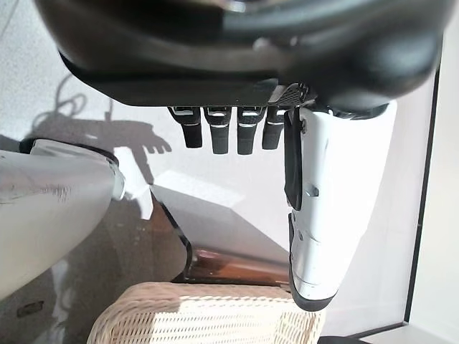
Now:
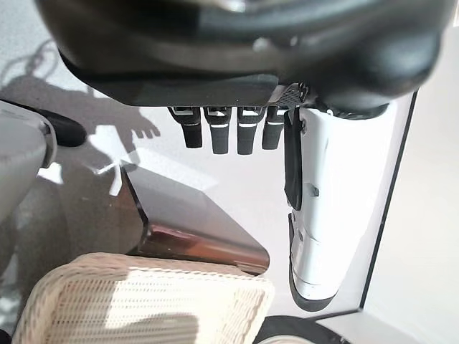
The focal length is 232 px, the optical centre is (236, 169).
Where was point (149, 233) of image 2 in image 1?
[195, 258]
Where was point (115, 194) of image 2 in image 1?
[147, 218]
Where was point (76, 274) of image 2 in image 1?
[133, 308]
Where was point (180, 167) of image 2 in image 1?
[207, 186]
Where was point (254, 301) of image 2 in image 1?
[304, 324]
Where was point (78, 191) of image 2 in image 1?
[113, 219]
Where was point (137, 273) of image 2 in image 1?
[190, 303]
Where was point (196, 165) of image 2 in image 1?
[222, 182]
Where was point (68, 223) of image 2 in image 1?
[106, 251]
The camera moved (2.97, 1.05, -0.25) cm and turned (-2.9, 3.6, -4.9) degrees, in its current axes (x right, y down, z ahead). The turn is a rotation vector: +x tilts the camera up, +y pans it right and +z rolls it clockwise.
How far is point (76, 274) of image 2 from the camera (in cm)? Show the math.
In image 1: (133, 308)
Lens distortion: small
With the camera's turn undone = (133, 308) rotated by (2.9, -3.6, 4.9) degrees = (107, 287)
Parallax in x = 107 - 76 = 31 px
Pixels from centre = 107 - 236 = -129 px
Depth = (focal length * move right - pixels from centre * move ahead) / parallax = (232 * 2.97 - (-129) * (-0.25)) / 31 = (689.04 - 32.25) / 31 = 656.79 / 31 = 21.2 cm
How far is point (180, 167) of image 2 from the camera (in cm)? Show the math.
In image 1: (207, 186)
Lens distortion: small
With the camera's turn undone = (207, 186) rotated by (2.9, -3.6, 4.9) degrees = (191, 171)
Parallax in x = 191 - 180 = 11 px
Pixels from centre = 191 - 236 = -45 px
Depth = (focal length * move right - pixels from centre * move ahead) / parallax = (232 * 2.97 - (-45) * (-0.25)) / 11 = (689.04 - 11.25) / 11 = 677.79 / 11 = 61.6 cm
